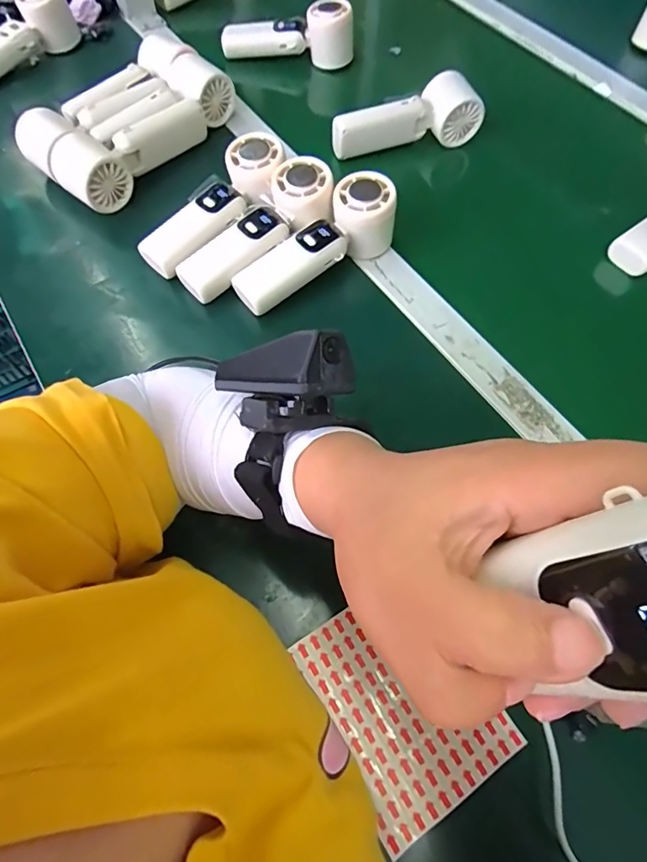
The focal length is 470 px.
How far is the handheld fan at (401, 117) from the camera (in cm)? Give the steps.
Endpoints: (336, 157), (480, 97)
Physical size ~ 17.3 cm
Size in pixels = sqrt((480 - 336)**2 + (157 - 97)**2) = 156 px
Depth = focal length * physical size / size in pixels = 470 * 17.3 / 156 = 52.1 cm
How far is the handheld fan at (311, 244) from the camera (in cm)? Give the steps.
Endpoints: (252, 313), (394, 185)
Physical size ~ 17.7 cm
Size in pixels = sqrt((394 - 252)**2 + (313 - 185)**2) = 191 px
Depth = focal length * physical size / size in pixels = 470 * 17.7 / 191 = 43.6 cm
